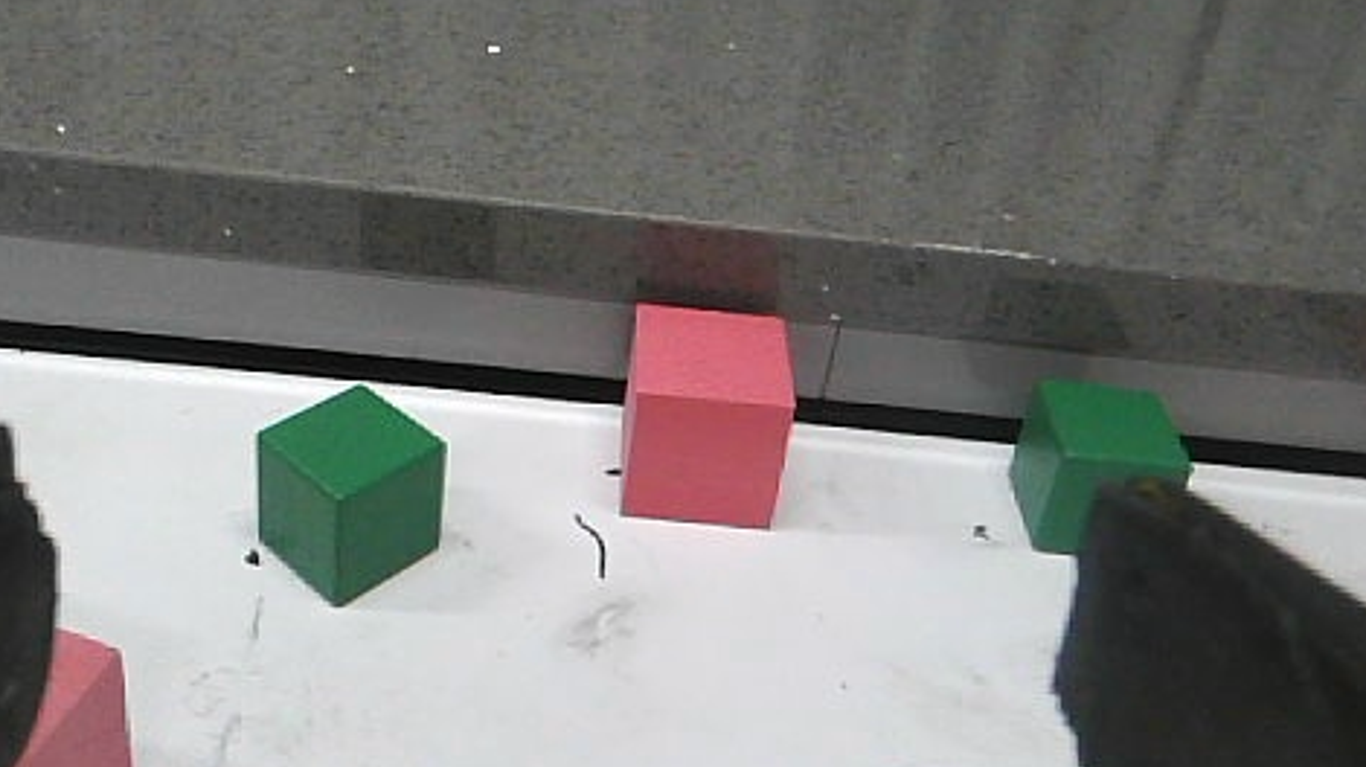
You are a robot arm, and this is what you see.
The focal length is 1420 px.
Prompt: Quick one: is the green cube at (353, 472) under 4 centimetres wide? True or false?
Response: false

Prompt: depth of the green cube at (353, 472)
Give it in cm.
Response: 48 centimetres

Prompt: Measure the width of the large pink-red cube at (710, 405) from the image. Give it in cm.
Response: 6 centimetres

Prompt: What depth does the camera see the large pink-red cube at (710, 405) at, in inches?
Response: 20 inches

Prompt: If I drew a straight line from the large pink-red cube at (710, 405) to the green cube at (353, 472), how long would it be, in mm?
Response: 131 millimetres

